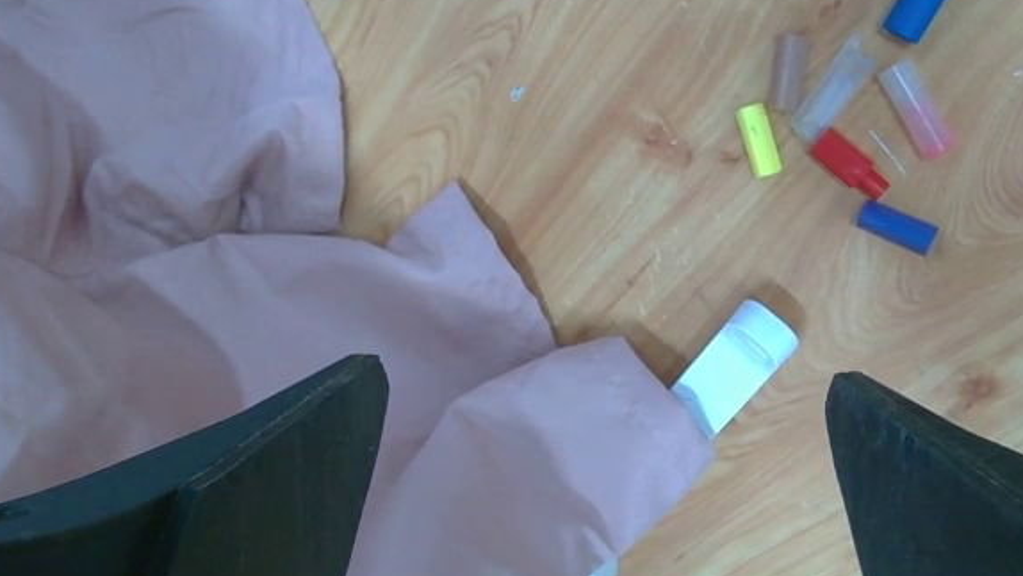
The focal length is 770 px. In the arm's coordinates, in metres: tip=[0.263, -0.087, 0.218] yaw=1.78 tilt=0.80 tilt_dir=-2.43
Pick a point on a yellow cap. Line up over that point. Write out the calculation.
Yellow cap: pixel (751, 116)
Spot straight below the gripper: (818, 244)
Error right in the picture ≈ -0.029 m
Error up in the picture ≈ 0.052 m
Picture right, in the arm's axes = (cos(yaw), sin(yaw)) = (cos(1.78), sin(1.78)) = (-0.208, 0.978)
Picture up, in the arm's axes = (-sin(yaw), cos(yaw)) = (-0.978, -0.208)
Move = error right × picture right + error up × picture up = -0.029 × (-0.208, 0.978) + 0.052 × (-0.978, -0.208) = (-0.045, -0.039) m
New position = tip + move = (0.263, -0.087) + (-0.045, -0.039) = (0.218, -0.126) m
Distance to move = √((-0.045)² + (-0.039)²) = 0.060 m
Already lined up (within 0.02 m)? 0.060 ≥ 0.02, so no
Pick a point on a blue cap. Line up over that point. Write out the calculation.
Blue cap: pixel (888, 223)
Spot straight below the gripper: (818, 244)
Error right in the picture ≈ 0.029 m
Error up in the picture ≈ 0.011 m
Picture right, in the arm's axes = (cos(yaw), sin(yaw)) = (cos(1.78), sin(1.78)) = (-0.208, 0.978)
Picture up, in the arm's axes = (-sin(yaw), cos(yaw)) = (-0.978, -0.208)
Move = error right × picture right + error up × picture up = 0.029 × (-0.208, 0.978) + 0.011 × (-0.978, -0.208) = (-0.017, 0.026) m
New position = tip + move = (0.263, -0.087) + (-0.017, 0.026) = (0.246, -0.061) m
Distance to move = √((-0.017)² + 0.026²) = 0.031 m
Already lined up (within 0.02 m)? 0.031 ≥ 0.02, so no
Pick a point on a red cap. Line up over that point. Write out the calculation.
Red cap: pixel (834, 152)
Spot straight below the gripper: (818, 244)
Error right in the picture ≈ 0.005 m
Error up in the picture ≈ 0.039 m
Picture right, in the arm's axes = (cos(yaw), sin(yaw)) = (cos(1.78), sin(1.78)) = (-0.208, 0.978)
Picture up, in the arm's axes = (-sin(yaw), cos(yaw)) = (-0.978, -0.208)
Move = error right × picture right + error up × picture up = 0.005 × (-0.208, 0.978) + 0.039 × (-0.978, -0.208) = (-0.039, -0.003) m
New position = tip + move = (0.263, -0.087) + (-0.039, -0.003) = (0.224, -0.090) m
Distance to move = √((-0.039)² + (-0.003)²) = 0.039 m
Already lined up (within 0.02 m)? 0.039 ≥ 0.02, so no
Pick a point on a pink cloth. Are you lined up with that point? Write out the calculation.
Pink cloth: pixel (179, 90)
Spot straight below the gripper: (818, 244)
Error right in the picture ≈ -0.375 m
Error up in the picture ≈ 0.065 m
Picture right, in the arm's axes = (cos(yaw), sin(yaw)) = (cos(1.78), sin(1.78)) = (-0.208, 0.978)
Picture up, in the arm's axes = (-sin(yaw), cos(yaw)) = (-0.978, -0.208)
Move = error right × picture right + error up × picture up = -0.375 × (-0.208, 0.978) + 0.065 × (-0.978, -0.208) = (0.014, -0.380) m
New position = tip + move = (0.263, -0.087) + (0.014, -0.380) = (0.277, -0.467) m
Distance to move = √(0.014² + (-0.380)²) = 0.380 m
Lined up (within 0.02 m)? 0.380 ≥ 0.02, so no
